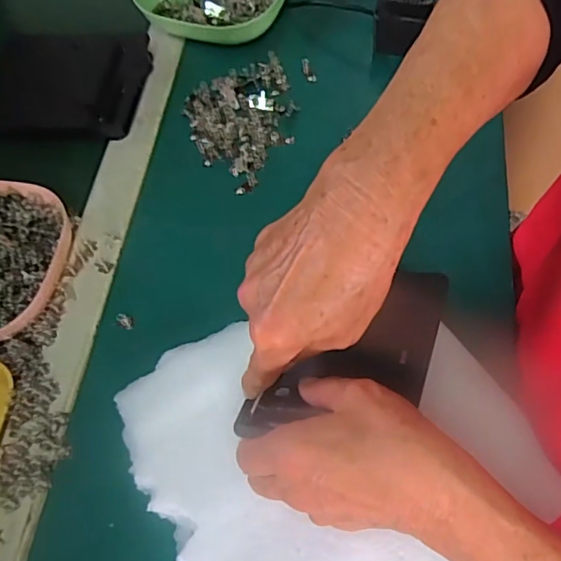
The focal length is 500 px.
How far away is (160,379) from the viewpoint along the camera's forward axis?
34.8 cm

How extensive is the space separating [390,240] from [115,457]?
0.742 feet

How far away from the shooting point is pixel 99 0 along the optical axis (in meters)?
0.898

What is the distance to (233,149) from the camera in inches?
18.39

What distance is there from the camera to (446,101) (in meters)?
0.235

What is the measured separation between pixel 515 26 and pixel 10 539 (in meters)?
0.392

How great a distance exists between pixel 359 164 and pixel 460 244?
0.154 meters

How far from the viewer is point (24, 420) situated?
35.7 centimetres

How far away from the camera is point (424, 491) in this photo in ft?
0.688

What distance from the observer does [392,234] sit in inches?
9.25

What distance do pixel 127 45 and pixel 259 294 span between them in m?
0.368

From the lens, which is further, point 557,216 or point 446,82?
point 557,216

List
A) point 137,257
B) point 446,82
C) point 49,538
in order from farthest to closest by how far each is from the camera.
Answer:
point 137,257 → point 49,538 → point 446,82

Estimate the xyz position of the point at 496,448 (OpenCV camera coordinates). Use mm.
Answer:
(140, 108, 291)

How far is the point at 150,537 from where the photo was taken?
0.300 metres

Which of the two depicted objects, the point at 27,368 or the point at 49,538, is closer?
the point at 49,538

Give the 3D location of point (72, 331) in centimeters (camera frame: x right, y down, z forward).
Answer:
(-14.4, 4.1, 39.6)

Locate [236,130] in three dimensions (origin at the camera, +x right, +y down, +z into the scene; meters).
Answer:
(-0.030, -0.125, 0.477)

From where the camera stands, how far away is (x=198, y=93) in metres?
0.502

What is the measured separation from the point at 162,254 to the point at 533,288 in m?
0.280

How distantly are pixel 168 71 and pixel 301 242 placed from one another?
35.2cm

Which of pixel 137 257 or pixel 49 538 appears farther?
pixel 137 257

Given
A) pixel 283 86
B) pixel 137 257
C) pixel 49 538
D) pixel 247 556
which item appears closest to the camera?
pixel 247 556
